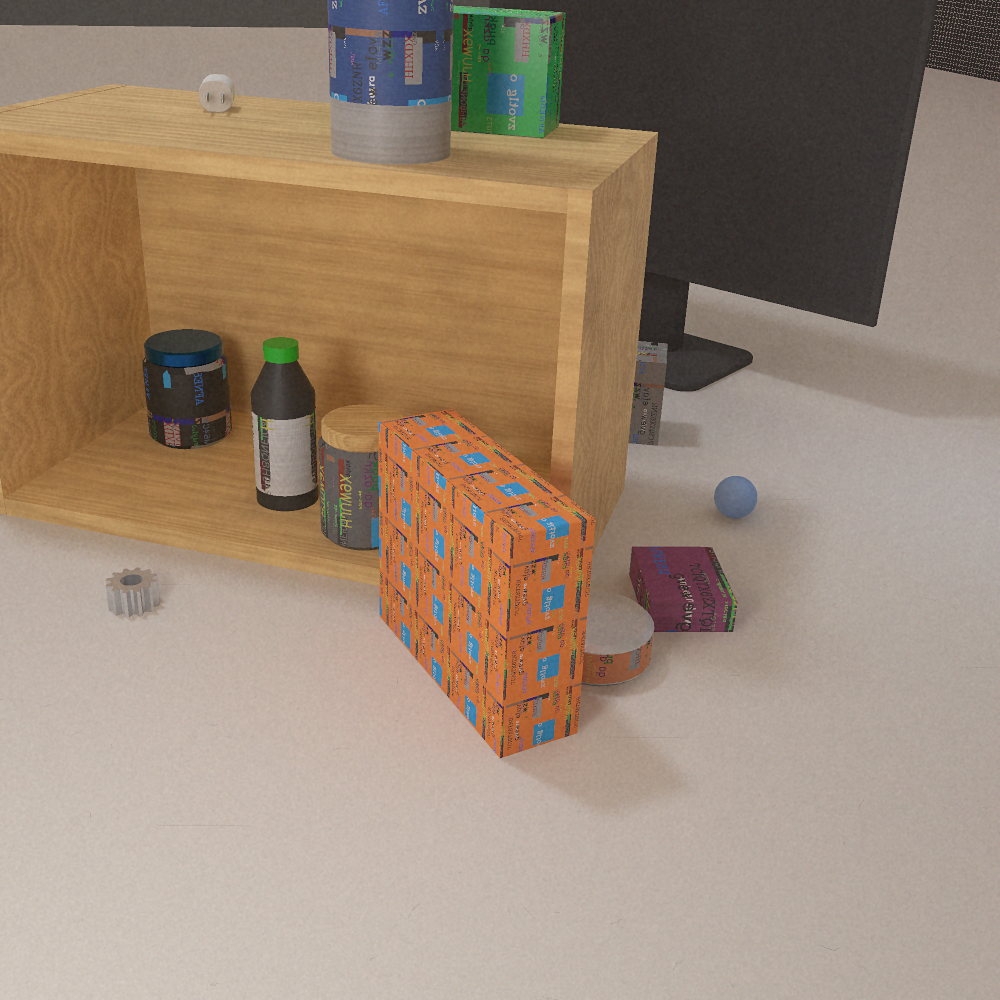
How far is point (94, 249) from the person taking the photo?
1121 mm

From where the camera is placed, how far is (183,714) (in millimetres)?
812

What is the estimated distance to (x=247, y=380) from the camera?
122.9 centimetres

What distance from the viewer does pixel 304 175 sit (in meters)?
0.84

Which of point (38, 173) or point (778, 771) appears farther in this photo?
point (38, 173)

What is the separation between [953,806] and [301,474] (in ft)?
1.92

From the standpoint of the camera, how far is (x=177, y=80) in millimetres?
3538

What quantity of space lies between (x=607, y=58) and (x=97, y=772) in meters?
1.02

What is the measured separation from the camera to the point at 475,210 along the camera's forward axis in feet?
3.55

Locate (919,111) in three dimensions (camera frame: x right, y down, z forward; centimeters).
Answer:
(126.1, -116.7, 356.6)

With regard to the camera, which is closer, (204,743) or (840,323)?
(204,743)

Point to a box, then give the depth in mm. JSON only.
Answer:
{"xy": [683, 589], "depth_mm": 934}

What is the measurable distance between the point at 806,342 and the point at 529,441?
0.58m

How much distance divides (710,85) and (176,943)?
3.510 ft

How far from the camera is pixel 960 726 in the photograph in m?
0.83

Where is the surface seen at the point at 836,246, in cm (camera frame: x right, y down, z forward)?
(36.8, -27.7, 129.7)

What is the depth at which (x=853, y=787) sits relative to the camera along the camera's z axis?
0.77 metres

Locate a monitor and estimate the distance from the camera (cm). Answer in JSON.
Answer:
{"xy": [754, 147], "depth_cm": 132.1}

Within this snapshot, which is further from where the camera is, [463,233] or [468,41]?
[463,233]
